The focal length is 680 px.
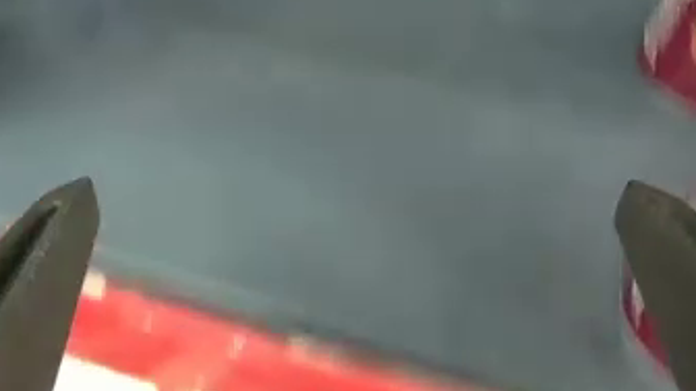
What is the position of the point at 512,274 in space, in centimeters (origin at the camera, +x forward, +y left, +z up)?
(24.3, -5.7, -2.8)

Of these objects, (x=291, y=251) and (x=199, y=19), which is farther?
(x=199, y=19)

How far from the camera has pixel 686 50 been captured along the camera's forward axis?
0.953 ft

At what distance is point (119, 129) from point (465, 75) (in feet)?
0.493

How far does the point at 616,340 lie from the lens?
229 mm

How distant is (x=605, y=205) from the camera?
263mm

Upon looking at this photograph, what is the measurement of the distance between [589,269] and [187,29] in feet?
0.665

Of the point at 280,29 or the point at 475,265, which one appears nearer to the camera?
the point at 475,265

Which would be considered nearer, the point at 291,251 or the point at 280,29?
the point at 291,251

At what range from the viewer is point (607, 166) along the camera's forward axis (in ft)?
0.903

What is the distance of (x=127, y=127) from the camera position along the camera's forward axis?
10.87 inches

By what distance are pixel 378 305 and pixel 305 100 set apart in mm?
101

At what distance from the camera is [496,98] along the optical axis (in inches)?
11.67

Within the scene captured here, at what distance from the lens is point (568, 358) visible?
22.4 centimetres

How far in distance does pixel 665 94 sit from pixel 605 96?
2.6cm

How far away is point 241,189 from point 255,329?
6.0cm

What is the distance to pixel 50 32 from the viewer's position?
0.310 m

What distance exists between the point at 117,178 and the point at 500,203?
0.485 feet

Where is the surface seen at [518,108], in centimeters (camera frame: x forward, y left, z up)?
(29.3, -7.1, 3.6)

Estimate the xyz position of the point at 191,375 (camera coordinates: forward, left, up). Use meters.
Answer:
(0.237, 0.057, -0.065)

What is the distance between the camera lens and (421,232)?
251 millimetres
